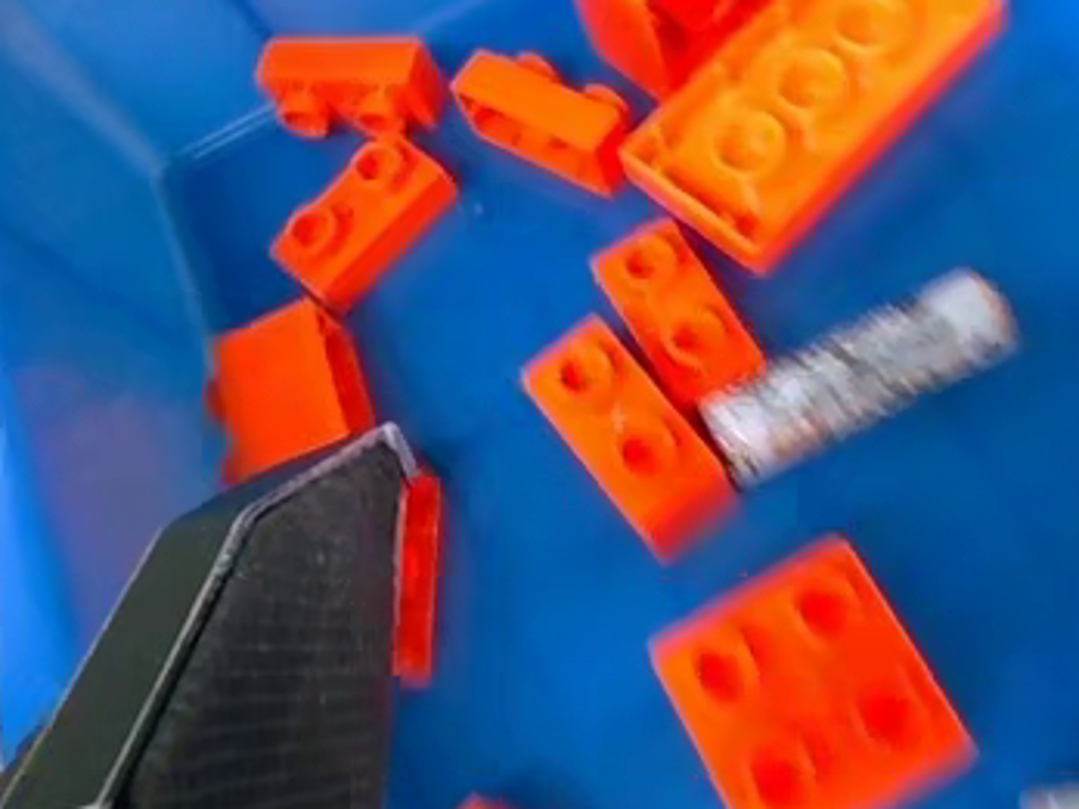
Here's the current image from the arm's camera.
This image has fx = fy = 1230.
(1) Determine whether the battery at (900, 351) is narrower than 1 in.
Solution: Yes.
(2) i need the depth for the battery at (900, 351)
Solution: Approximately 0.177 m.
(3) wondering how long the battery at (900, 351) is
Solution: It comes to about 0.047 m.
